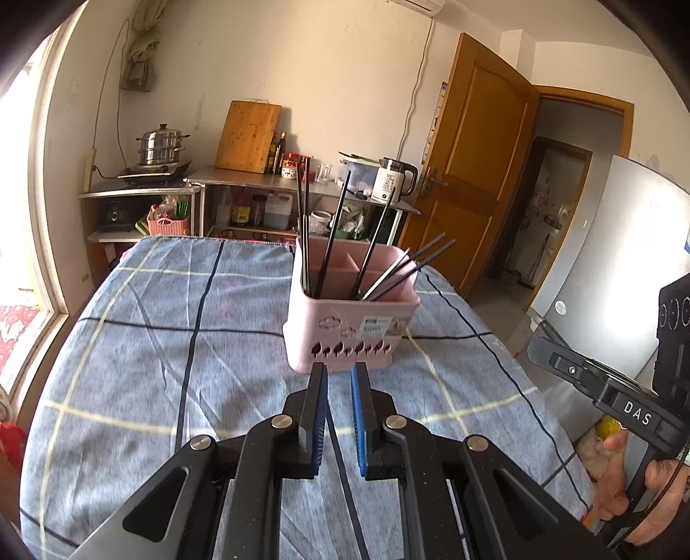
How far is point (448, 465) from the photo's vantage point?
2.54 inches

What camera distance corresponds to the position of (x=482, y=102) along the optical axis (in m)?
1.086

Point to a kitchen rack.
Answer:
(248, 178)

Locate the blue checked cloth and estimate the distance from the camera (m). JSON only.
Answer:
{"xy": [151, 345], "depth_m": 0.277}

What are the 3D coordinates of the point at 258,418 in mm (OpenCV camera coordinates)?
(-87, 124, 251)

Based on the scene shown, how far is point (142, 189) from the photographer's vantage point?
34.80 inches

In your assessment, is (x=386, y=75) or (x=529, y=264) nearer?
(x=386, y=75)

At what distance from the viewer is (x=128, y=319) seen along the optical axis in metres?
0.295

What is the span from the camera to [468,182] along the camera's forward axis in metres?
1.404

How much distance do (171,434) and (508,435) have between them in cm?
42.2

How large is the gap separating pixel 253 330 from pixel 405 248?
1.397 metres

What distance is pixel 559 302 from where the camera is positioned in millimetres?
783

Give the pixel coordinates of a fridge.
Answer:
[604, 280]

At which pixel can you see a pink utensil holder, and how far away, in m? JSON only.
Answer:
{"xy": [352, 328], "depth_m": 0.306}

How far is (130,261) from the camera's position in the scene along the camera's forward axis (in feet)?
1.338

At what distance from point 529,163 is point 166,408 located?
11.763ft

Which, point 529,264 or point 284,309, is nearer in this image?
point 284,309

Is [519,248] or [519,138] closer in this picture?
[519,138]

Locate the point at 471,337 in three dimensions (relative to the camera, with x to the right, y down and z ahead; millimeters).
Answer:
(250, 70, 468)

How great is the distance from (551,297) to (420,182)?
2.047m

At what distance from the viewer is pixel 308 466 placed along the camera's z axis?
6.6 centimetres
